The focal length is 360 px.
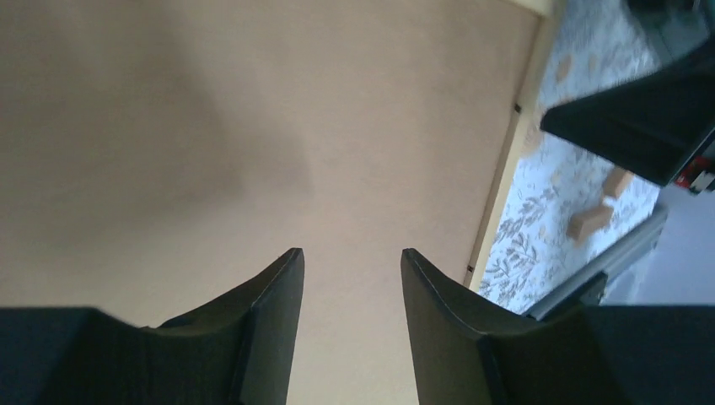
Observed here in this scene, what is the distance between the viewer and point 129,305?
0.544 feet

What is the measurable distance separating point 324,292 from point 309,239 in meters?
0.04

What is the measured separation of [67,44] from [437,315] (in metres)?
0.15

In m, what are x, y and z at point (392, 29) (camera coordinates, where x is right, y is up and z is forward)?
(0.017, 0.091, 0.186)

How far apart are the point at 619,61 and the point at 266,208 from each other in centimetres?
36.5

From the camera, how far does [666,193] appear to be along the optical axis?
2.060ft

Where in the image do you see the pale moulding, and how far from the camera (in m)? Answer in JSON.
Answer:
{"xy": [512, 143], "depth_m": 0.281}

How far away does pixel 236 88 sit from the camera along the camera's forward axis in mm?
156

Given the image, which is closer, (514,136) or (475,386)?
(475,386)

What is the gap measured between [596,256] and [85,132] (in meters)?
0.60

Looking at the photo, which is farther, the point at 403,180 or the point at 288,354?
the point at 403,180

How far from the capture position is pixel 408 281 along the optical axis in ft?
0.42

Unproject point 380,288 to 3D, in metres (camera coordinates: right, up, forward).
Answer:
(0.015, -0.058, 0.258)

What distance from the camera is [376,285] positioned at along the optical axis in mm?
254

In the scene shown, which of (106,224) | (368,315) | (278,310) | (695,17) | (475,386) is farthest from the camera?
(695,17)

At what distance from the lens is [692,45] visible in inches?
13.43

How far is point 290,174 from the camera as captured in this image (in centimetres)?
18.4

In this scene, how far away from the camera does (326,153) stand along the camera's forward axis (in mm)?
190
